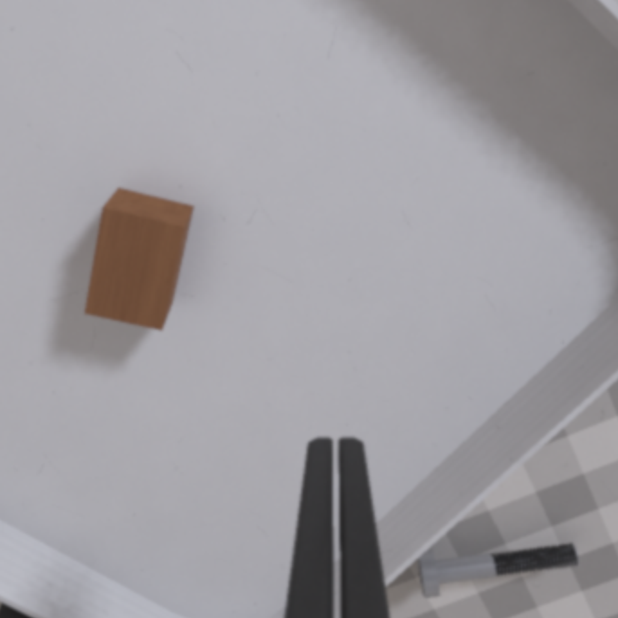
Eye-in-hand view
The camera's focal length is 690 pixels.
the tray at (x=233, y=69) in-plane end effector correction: 2.7 cm to the left; 4.6 cm up.
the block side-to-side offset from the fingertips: 5.2 cm to the left.
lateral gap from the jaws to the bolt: 5.5 cm to the right.
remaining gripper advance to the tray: 8.9 cm.
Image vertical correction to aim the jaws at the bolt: Down.
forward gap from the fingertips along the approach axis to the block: 6.6 cm.
